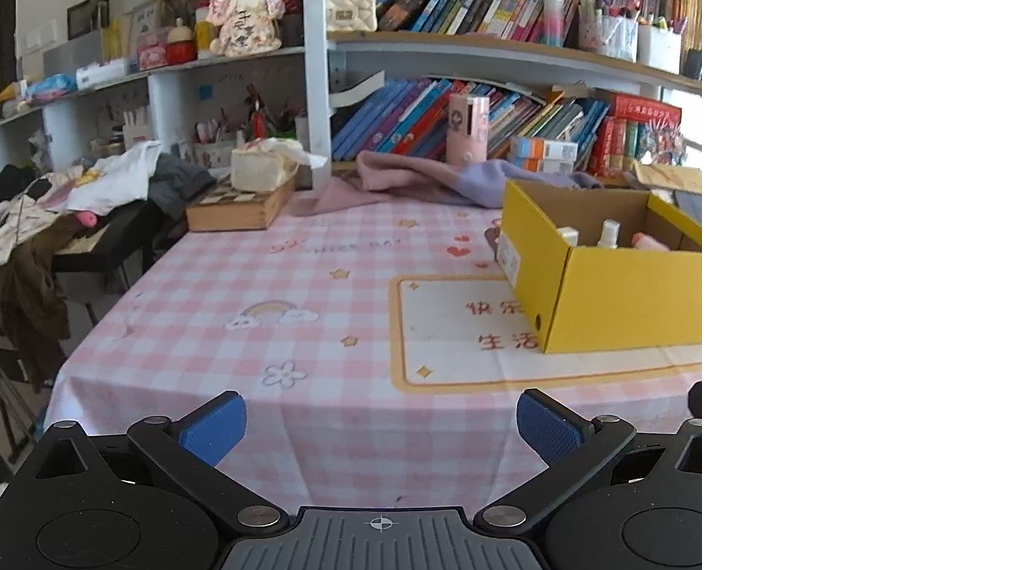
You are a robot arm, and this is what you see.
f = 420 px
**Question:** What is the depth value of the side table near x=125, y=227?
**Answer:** 694 mm

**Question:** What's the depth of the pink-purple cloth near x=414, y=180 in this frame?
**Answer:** 767 mm

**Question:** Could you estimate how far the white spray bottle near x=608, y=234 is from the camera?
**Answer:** 371 mm

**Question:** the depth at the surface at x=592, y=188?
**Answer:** 735 mm

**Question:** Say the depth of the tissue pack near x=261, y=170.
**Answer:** 689 mm

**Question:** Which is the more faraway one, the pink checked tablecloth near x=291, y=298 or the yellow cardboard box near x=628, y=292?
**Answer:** the pink checked tablecloth

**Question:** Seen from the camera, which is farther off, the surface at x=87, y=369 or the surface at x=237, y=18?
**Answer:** the surface at x=237, y=18

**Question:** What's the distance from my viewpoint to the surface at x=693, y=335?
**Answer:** 358 mm

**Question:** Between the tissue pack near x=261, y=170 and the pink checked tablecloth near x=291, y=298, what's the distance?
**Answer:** 299 mm

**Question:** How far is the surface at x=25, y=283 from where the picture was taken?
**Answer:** 635 mm

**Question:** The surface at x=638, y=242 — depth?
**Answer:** 433 mm

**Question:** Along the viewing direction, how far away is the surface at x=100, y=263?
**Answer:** 649 mm

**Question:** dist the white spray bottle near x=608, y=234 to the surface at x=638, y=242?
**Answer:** 113 mm

